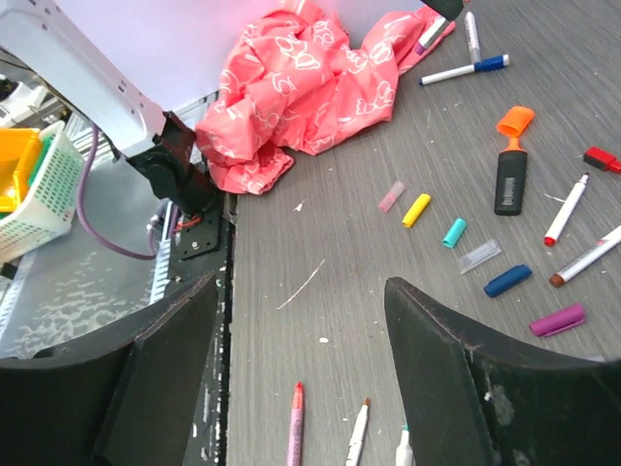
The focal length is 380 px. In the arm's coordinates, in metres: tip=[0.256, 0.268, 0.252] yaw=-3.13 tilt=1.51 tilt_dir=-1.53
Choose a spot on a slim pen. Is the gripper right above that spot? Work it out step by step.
Slim pen: pixel (294, 451)
Spot straight below the gripper: (407, 408)
Offset right in the image ≈ -0.105 m
Offset up in the image ≈ -0.029 m
Image right, in the arm's axes = (cos(yaw), sin(yaw)) = (cos(-3.13), sin(-3.13)) = (-1.000, -0.012)
Image up, in the arm's axes = (-sin(yaw), cos(yaw)) = (0.012, -1.000)
Move = offset right * image right + offset up * image up = -0.105 * (-1.000, -0.012) + (-0.029) * (0.012, -1.000) = (0.105, 0.030) m
Target = tip + move = (0.256, 0.268) + (0.105, 0.030) = (0.361, 0.298) m
Length of the move = sqrt(0.105^2 + 0.030^2) = 0.109 m
Lined up (within 0.02 m)? 0.109 >= 0.02, so no
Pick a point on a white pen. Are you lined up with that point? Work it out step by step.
White pen: pixel (561, 218)
Spot straight below the gripper: (407, 408)
Offset right in the image ≈ 0.168 m
Offset up in the image ≈ 0.146 m
Image right, in the arm's axes = (cos(yaw), sin(yaw)) = (cos(-3.13), sin(-3.13)) = (-1.000, -0.012)
Image up, in the arm's axes = (-sin(yaw), cos(yaw)) = (0.012, -1.000)
Move = offset right * image right + offset up * image up = 0.168 * (-1.000, -0.012) + 0.146 * (0.012, -1.000) = (-0.166, -0.148) m
Target = tip + move = (0.256, 0.268) + (-0.166, -0.148) = (0.090, 0.120) m
Length of the move = sqrt((-0.166)^2 + (-0.148)^2) = 0.222 m
Lined up (within 0.02 m)? 0.222 >= 0.02, so no
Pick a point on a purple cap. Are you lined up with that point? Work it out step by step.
Purple cap: pixel (568, 317)
Spot straight below the gripper: (407, 408)
Offset right in the image ≈ 0.141 m
Offset up in the image ≈ 0.052 m
Image right, in the arm's axes = (cos(yaw), sin(yaw)) = (cos(-3.13), sin(-3.13)) = (-1.000, -0.012)
Image up, in the arm's axes = (-sin(yaw), cos(yaw)) = (0.012, -1.000)
Move = offset right * image right + offset up * image up = 0.141 * (-1.000, -0.012) + 0.052 * (0.012, -1.000) = (-0.140, -0.054) m
Target = tip + move = (0.256, 0.268) + (-0.140, -0.054) = (0.116, 0.214) m
Length of the move = sqrt((-0.140)^2 + (-0.054)^2) = 0.150 m
Lined up (within 0.02 m)? 0.150 >= 0.02, so no
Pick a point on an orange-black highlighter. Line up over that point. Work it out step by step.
Orange-black highlighter: pixel (511, 159)
Spot straight below the gripper: (407, 408)
Offset right in the image ≈ 0.149 m
Offset up in the image ≈ 0.223 m
Image right, in the arm's axes = (cos(yaw), sin(yaw)) = (cos(-3.13), sin(-3.13)) = (-1.000, -0.012)
Image up, in the arm's axes = (-sin(yaw), cos(yaw)) = (0.012, -1.000)
Move = offset right * image right + offset up * image up = 0.149 * (-1.000, -0.012) + 0.223 * (0.012, -1.000) = (-0.146, -0.225) m
Target = tip + move = (0.256, 0.268) + (-0.146, -0.225) = (0.110, 0.043) m
Length of the move = sqrt((-0.146)^2 + (-0.225)^2) = 0.268 m
Already lined up (within 0.02 m)? 0.268 >= 0.02, so no
